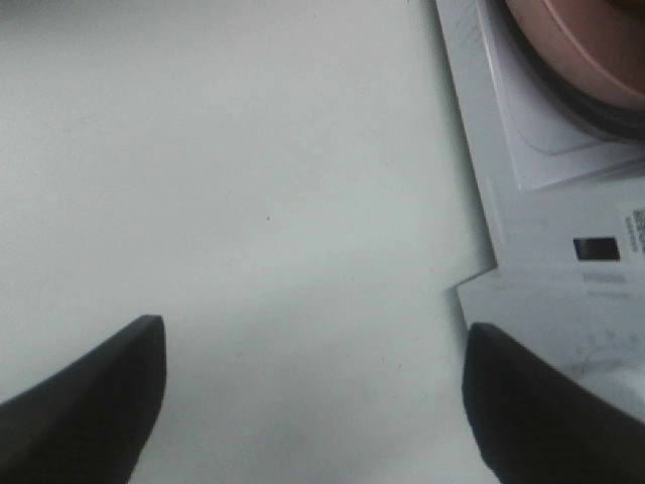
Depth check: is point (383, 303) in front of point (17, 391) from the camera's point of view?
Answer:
No
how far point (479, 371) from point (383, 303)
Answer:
Point (479, 371) and point (383, 303) sit about 165 millimeters from each other.
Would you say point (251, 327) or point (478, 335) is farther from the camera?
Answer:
Of point (251, 327) and point (478, 335), the one farther from the camera is point (251, 327).
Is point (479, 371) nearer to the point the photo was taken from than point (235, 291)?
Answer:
Yes
